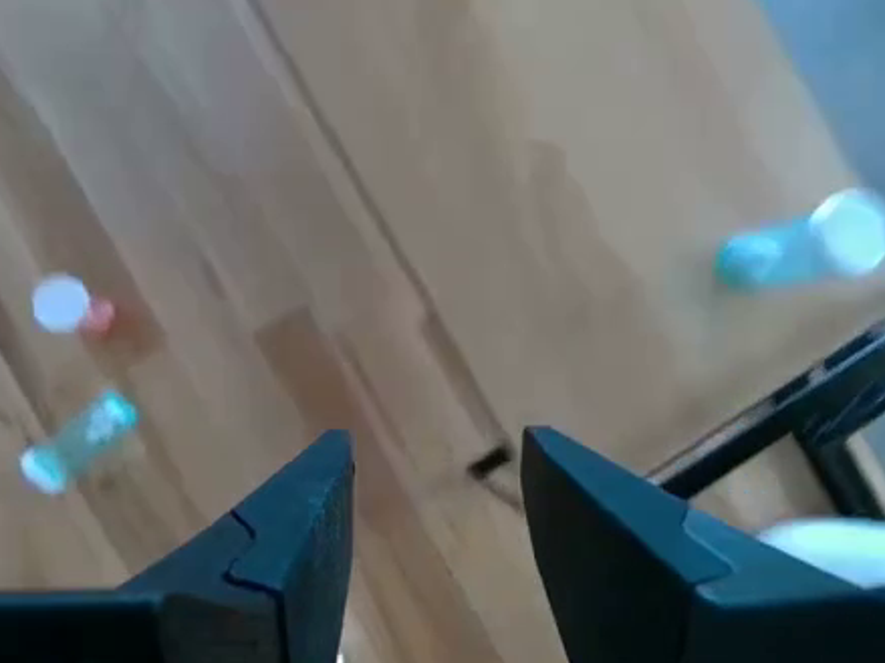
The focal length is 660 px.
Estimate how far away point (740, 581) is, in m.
0.060
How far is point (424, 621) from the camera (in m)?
0.403
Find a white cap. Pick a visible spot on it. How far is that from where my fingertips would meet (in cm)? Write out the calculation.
Where the fingertips would meet: at (451, 455), depth ≈ 10.9 cm
White cap: at (61, 299), depth ≈ 32.6 cm
Forward = object depth − fingertip depth = 32.6 − 10.9 = 21.7 cm
Right of the fingertips ≈ -17.4 cm
Down from the fingertips ≈ -4.1 cm
Distance = √(forward² + right² + down²) = √(21.7² + (-17.4)² + (-4.1)²) = 28.1 cm
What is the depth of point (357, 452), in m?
0.404
